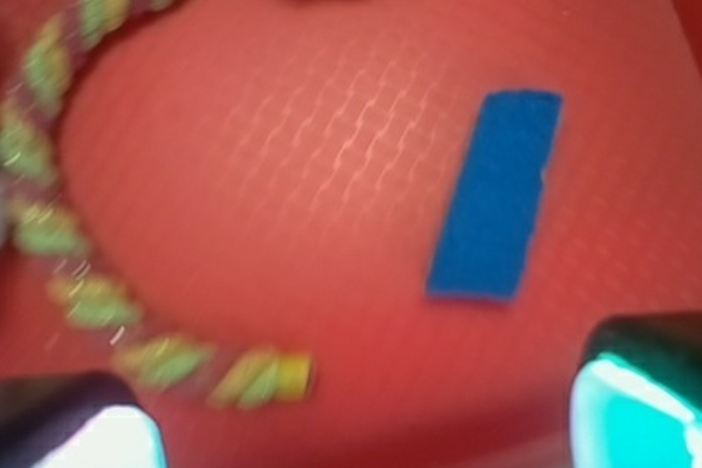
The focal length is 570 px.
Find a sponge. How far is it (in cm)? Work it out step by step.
Location: (497, 194)
Endpoints: (468, 298), (531, 90)
Apparent size = √((531 - 468)² + (298 - 90)²) = 217 px
Actual size ≈ 7.0 cm
Distance = focal length · actual size / apparent size = 570 · 7.0 / 217 = 18.4 cm
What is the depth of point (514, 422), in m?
0.186
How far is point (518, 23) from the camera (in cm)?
20.2
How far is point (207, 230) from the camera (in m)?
0.196
